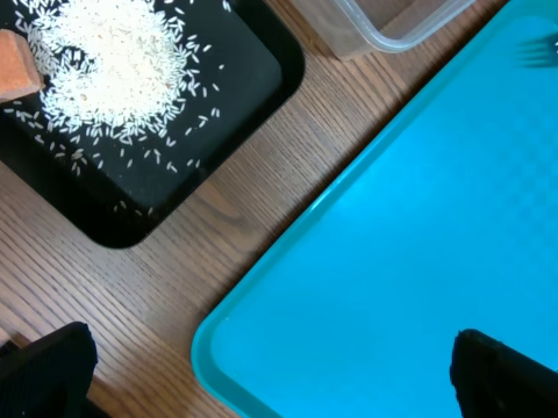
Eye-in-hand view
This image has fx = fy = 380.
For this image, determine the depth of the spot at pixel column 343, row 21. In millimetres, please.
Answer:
about 219mm
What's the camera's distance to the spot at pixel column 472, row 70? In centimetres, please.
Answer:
about 28.9cm
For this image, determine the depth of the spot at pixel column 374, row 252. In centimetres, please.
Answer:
about 31.1cm
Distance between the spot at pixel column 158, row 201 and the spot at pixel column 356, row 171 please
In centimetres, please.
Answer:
about 15.1cm
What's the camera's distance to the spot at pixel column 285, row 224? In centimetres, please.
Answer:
about 30.1cm
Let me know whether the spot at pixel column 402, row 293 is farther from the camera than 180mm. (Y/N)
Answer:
Y
